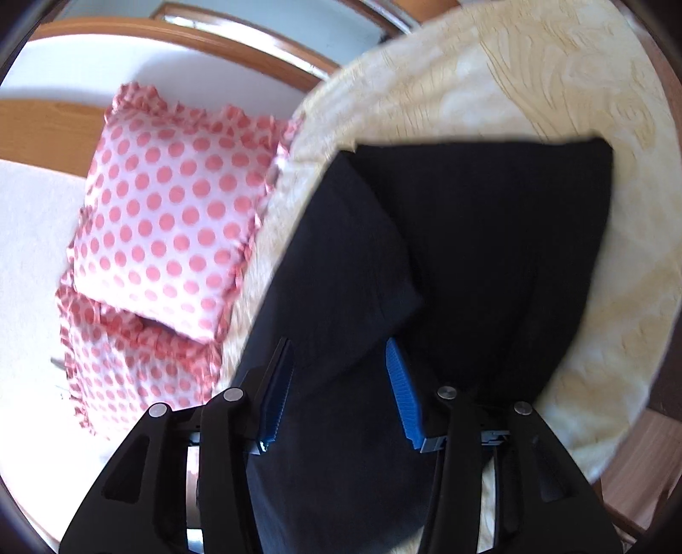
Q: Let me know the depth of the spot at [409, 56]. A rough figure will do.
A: 155 mm
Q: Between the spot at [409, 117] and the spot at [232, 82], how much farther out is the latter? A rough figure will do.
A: 274 mm
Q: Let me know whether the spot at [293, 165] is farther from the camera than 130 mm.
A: yes
